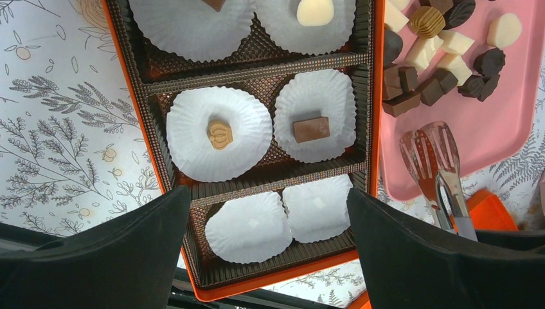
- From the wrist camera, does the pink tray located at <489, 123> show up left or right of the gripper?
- right
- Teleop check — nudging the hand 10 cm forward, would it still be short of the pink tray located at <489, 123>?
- yes
